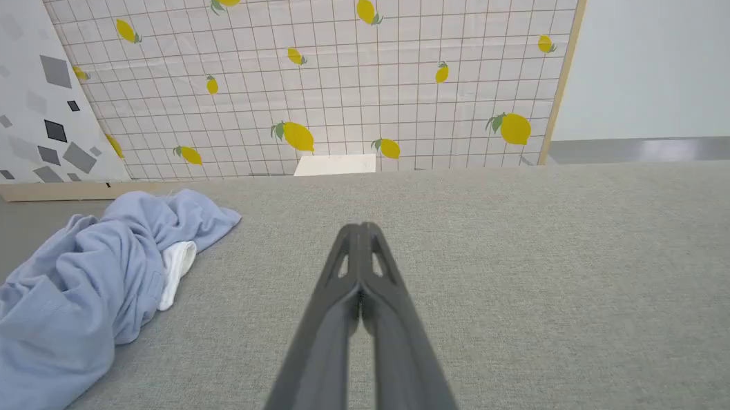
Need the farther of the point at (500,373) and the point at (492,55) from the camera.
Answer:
point at (492,55)
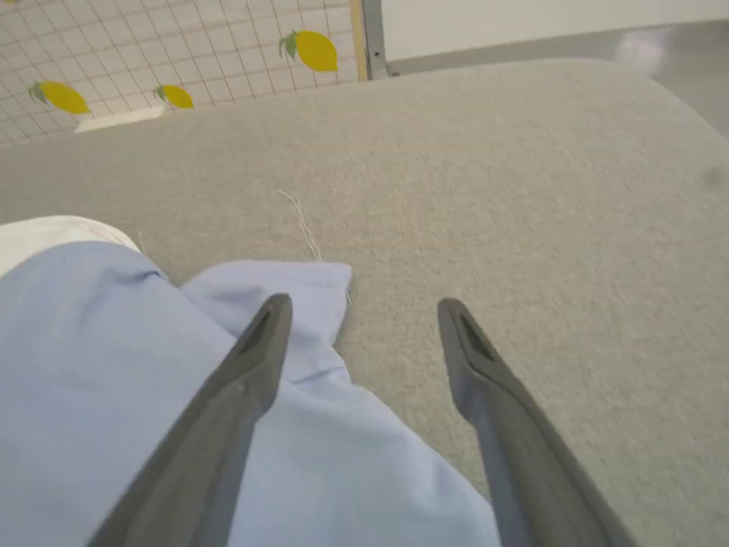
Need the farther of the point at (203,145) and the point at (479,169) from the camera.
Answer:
point at (203,145)
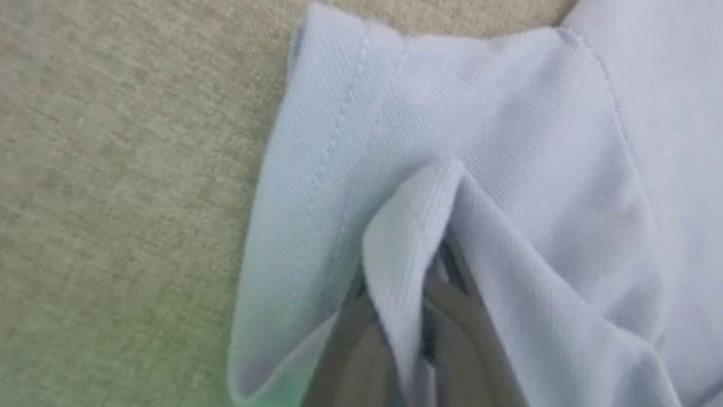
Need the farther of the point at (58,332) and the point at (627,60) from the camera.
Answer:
point at (627,60)
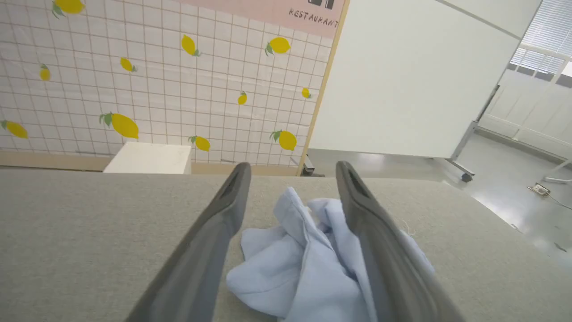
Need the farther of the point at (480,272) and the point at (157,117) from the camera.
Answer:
point at (157,117)
